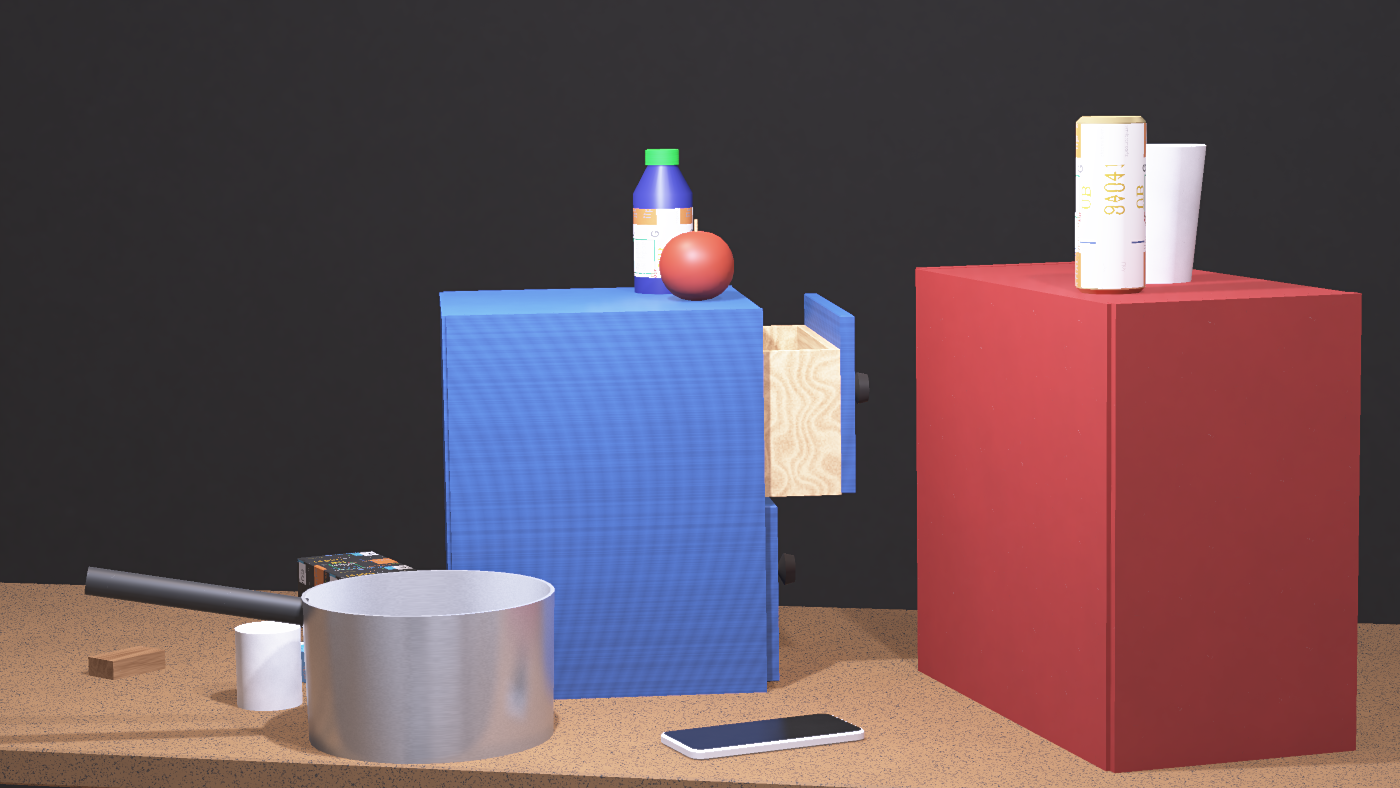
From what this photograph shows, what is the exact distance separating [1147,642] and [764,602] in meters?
0.398

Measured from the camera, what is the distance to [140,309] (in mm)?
5158

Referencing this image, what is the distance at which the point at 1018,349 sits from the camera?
7.551ft

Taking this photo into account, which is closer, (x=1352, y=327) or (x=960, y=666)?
(x=1352, y=327)

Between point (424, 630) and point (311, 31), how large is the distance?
300.0cm

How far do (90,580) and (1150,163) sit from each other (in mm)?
888

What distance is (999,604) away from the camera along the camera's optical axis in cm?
236.3

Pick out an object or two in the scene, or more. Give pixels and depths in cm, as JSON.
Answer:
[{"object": "cup", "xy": [1172, 210], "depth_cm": 230.4}, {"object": "phone", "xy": [761, 736], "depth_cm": 227.4}]

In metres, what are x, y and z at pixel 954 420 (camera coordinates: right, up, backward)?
(0.212, -0.022, -2.436)

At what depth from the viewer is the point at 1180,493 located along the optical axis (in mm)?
2168

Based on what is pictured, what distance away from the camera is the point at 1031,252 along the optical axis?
501.0cm

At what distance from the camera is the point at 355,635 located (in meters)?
2.234

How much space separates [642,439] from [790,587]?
2.707 meters

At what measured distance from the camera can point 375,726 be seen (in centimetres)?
223.8

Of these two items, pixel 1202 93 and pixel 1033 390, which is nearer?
pixel 1033 390

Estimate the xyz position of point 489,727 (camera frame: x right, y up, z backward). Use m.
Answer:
(-0.162, -0.256, -2.247)

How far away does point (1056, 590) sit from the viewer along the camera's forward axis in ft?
7.394

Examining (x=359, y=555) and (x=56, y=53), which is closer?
(x=359, y=555)
